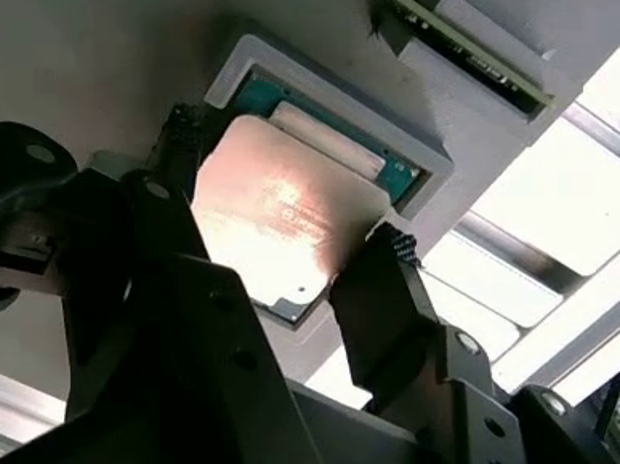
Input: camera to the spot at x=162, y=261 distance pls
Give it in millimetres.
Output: Approx. 91 millimetres.
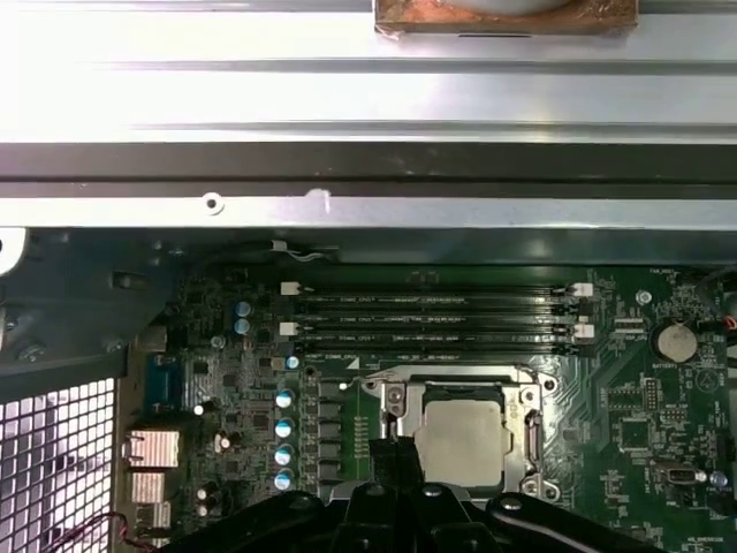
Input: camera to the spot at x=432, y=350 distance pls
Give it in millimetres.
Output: Approx. 241 millimetres.
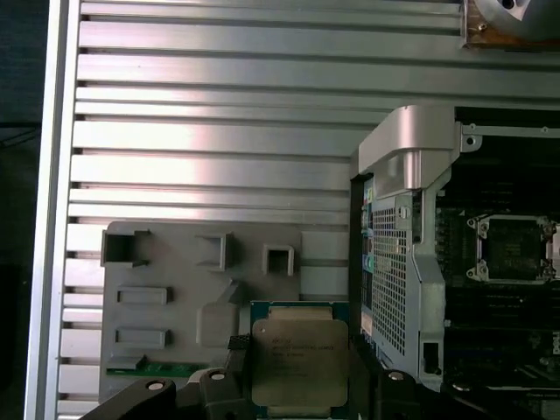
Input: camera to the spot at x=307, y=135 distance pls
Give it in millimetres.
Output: Approx. 402 millimetres.
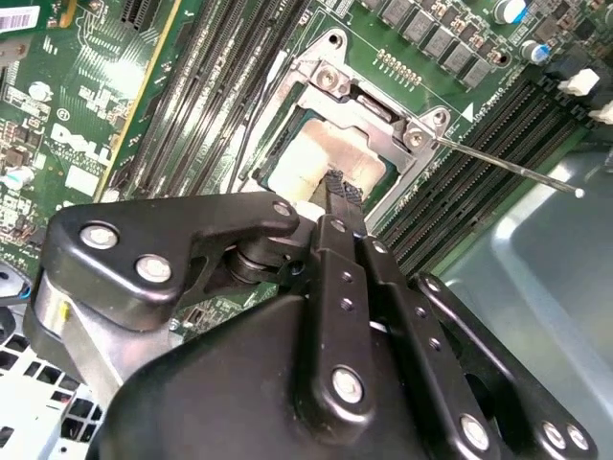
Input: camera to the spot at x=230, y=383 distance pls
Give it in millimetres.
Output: Approx. 60 millimetres.
